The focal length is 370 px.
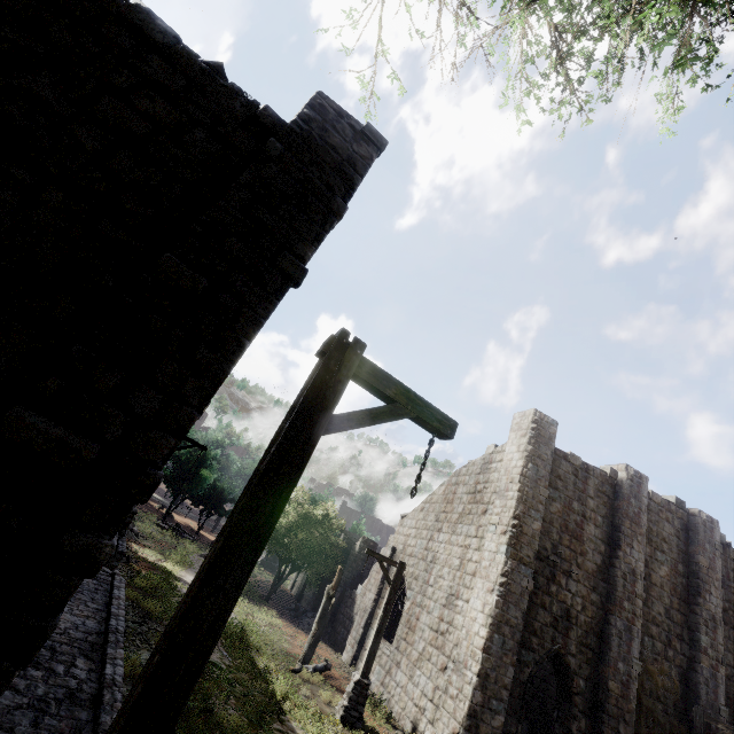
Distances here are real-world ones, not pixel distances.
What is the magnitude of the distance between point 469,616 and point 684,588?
10025 millimetres

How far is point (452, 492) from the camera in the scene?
61.7ft

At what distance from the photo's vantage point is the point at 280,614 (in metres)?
23.0

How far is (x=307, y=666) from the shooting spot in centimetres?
1406

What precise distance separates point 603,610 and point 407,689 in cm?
811

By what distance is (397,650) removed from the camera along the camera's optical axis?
16188 mm

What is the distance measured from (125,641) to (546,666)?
67.8 feet

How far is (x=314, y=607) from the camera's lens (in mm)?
27438

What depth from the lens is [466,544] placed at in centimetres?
1571

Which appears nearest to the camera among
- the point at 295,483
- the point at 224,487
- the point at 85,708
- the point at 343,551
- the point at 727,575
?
the point at 295,483

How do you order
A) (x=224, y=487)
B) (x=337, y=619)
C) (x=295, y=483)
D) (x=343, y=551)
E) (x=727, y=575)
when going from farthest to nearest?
(x=224, y=487) → (x=343, y=551) → (x=337, y=619) → (x=727, y=575) → (x=295, y=483)

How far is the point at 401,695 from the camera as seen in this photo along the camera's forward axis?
1440 cm

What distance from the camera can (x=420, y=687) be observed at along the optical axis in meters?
13.7

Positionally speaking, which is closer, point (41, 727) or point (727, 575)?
point (41, 727)

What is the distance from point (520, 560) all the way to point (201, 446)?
565 inches

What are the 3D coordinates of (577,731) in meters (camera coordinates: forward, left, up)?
(12.17, -6.98, -12.08)

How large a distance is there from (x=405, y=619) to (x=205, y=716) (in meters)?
11.4

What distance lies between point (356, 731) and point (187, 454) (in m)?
36.6

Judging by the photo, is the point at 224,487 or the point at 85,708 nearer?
the point at 85,708

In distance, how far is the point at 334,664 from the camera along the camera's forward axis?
684 inches

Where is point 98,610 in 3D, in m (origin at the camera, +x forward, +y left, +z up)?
(8.19, 6.00, -5.44)

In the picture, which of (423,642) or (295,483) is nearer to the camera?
(295,483)

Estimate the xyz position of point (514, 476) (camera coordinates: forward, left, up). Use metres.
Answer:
(14.47, -5.81, -4.32)
